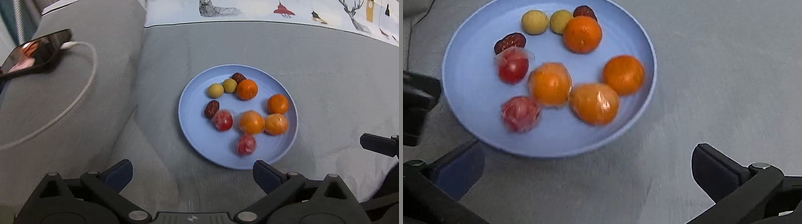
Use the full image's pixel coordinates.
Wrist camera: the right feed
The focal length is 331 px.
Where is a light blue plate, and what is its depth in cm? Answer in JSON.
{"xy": [635, 36], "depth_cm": 32.4}
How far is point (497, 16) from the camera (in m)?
0.343
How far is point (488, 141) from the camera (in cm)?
24.3
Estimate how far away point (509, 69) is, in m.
0.290
